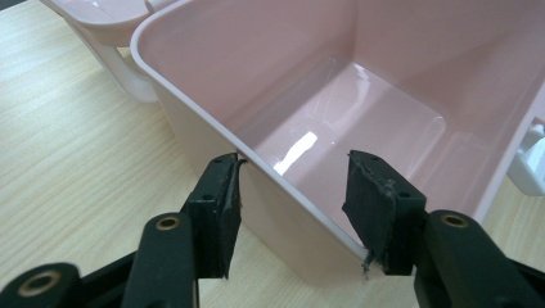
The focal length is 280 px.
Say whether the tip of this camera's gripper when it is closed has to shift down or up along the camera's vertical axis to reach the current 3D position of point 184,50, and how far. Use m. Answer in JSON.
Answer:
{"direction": "up", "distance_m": 0.071}

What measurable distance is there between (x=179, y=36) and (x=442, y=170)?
224 millimetres

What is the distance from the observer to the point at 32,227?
202 millimetres

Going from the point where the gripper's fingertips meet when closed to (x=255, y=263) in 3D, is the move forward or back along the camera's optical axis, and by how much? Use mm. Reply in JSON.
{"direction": "forward", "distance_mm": 85}

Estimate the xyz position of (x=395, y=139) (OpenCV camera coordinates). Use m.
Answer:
(0.114, -0.014, 0.260)

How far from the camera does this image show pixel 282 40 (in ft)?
0.774

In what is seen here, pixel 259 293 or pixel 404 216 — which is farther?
pixel 259 293

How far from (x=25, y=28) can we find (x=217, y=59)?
0.909ft

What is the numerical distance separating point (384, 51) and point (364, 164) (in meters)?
0.233

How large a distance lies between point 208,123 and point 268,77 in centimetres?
15.8

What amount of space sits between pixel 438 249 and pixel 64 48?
379mm

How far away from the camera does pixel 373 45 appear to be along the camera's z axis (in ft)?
0.934

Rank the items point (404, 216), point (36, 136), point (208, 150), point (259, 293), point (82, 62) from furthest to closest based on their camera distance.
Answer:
point (82, 62) > point (36, 136) > point (259, 293) > point (208, 150) > point (404, 216)

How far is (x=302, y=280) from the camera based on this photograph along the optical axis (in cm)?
19.4

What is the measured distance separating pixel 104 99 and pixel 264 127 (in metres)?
0.157

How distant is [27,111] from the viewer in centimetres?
25.5

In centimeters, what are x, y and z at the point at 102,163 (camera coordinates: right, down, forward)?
(-14.2, 0.8, 23.2)

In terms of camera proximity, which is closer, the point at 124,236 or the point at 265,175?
the point at 265,175

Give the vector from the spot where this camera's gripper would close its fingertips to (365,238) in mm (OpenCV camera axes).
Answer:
(19, 18, -28)

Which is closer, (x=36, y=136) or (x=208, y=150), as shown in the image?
(x=208, y=150)

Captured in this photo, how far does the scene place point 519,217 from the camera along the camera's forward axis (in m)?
0.229

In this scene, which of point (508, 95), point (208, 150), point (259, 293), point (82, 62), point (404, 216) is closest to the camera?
point (404, 216)

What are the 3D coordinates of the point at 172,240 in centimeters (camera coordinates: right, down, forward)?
(-2.2, 1.9, 6.0)

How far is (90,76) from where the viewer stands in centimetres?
28.1

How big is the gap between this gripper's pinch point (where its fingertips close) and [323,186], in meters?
0.122

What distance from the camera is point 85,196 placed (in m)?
0.216

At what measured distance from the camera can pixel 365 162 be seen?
3.57 inches
